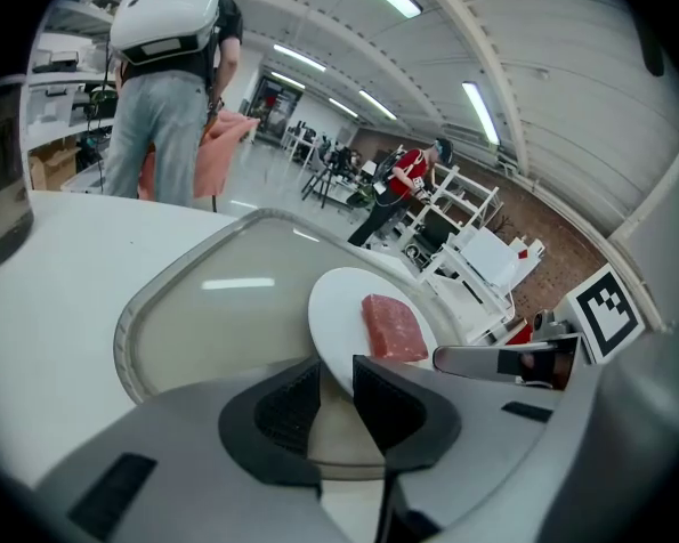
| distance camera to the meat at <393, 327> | 147 mm |
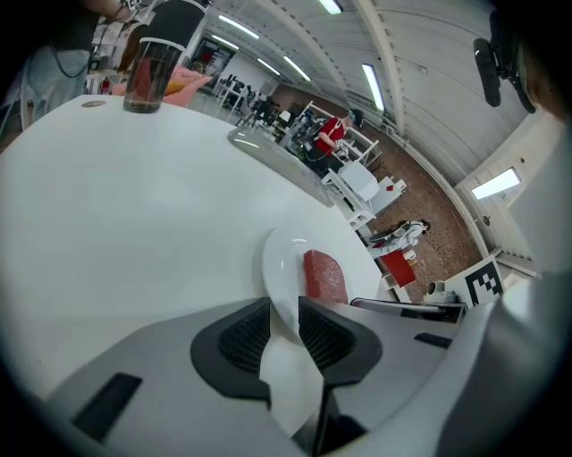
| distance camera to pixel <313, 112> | 3764 mm |
